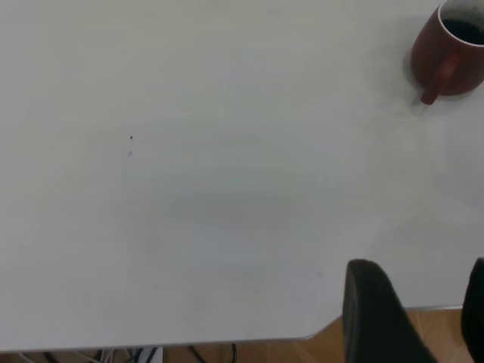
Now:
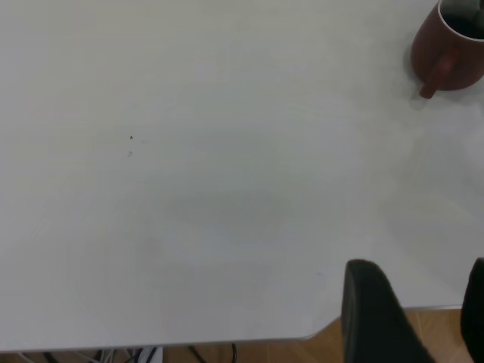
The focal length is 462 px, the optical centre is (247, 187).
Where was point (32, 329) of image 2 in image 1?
[33, 328]
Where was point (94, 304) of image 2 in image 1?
[95, 304]
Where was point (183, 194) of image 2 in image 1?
[184, 196]
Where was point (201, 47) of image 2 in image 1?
[204, 50]
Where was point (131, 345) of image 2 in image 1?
[131, 345]
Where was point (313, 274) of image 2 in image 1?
[312, 277]
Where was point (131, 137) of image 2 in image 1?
[130, 137]
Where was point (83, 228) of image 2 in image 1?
[85, 229]
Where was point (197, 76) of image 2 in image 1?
[200, 78]
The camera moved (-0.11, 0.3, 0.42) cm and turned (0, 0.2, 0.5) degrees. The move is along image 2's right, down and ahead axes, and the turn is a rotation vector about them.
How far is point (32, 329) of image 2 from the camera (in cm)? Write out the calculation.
Match in image 1: (33, 328)
Lens distortion: small
Corrected for the turn = (33, 328) rotated by (0, -0.2, -0.5) degrees = (32, 330)
Shift in y = 330 - 329 = 1 px, too small to triangulate
Depth by eye ≈ 45.0 cm
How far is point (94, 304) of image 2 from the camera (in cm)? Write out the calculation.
Match in image 1: (95, 304)
Lens distortion: small
Corrected for the turn = (95, 304) rotated by (0, -0.2, -0.5) degrees = (94, 305)
Shift in y = 305 - 304 = 1 px, too small to triangulate
Depth by eye ≈ 46.0 cm
